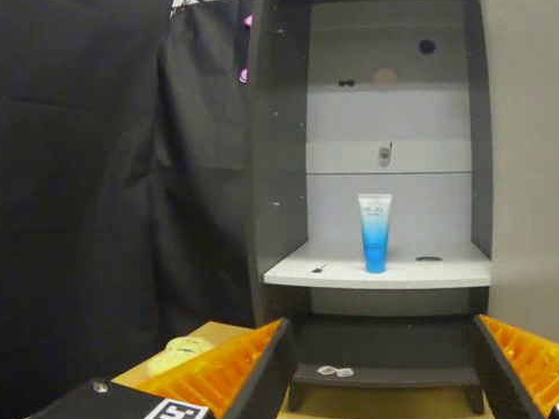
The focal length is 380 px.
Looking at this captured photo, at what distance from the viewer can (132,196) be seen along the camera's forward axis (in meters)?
1.173

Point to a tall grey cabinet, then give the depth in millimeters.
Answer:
(278, 116), 626 millimeters

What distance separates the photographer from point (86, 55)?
3.296ft

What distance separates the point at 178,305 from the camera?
1.240 metres

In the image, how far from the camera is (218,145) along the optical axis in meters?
1.178

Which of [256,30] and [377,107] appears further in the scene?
[377,107]

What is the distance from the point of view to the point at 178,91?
120.0 centimetres

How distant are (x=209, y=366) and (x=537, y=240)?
33.1 cm

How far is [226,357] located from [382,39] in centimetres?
81.5

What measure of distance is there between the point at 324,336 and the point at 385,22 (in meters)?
0.786

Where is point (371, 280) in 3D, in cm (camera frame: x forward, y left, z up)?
(50.6, -12.2, -11.6)

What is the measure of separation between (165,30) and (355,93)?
3.151 feet

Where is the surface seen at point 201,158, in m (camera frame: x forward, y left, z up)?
(1.179, 0.255, 0.175)

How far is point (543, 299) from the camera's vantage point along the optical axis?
0.286 metres

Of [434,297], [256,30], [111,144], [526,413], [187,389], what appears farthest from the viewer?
[111,144]

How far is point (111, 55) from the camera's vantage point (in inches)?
43.14

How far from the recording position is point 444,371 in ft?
1.647

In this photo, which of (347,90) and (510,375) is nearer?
(510,375)
